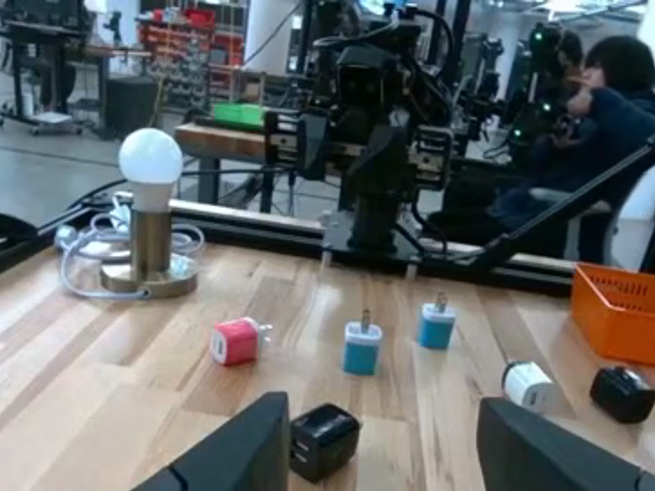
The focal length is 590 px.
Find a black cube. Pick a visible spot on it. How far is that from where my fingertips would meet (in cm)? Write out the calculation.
Where the fingertips would meet: at (388, 432), depth ≈ 11.0 cm
Black cube: at (322, 443), depth ≈ 36.9 cm
Forward = object depth − fingertip depth = 36.9 − 11.0 = 25.9 cm
Right of the fingertips ≈ -1.8 cm
Down from the fingertips ≈ 5.2 cm
Straight-line distance = √(forward² + right² + down²) = √(25.9² + (-1.8)² + 5.2²) = 26.5 cm
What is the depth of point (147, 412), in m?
0.423
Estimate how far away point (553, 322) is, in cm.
68.9
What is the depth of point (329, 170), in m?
0.567
